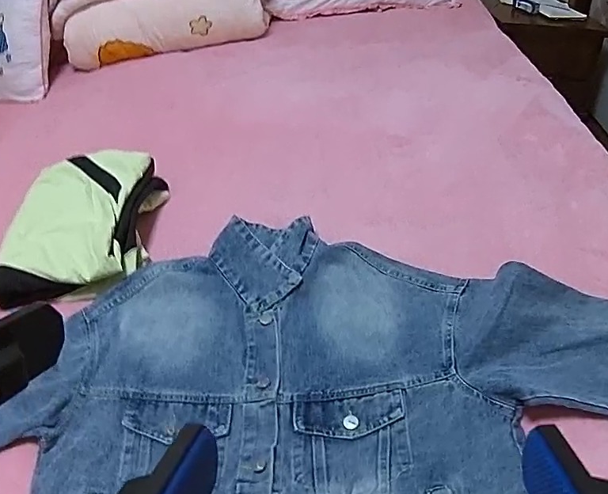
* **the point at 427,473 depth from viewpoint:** 43 centimeters
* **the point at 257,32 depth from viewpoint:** 134 centimeters
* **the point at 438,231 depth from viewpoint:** 70 centimeters
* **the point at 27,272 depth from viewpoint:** 67 centimeters
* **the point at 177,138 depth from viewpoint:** 98 centimeters
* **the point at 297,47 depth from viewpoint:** 128 centimeters
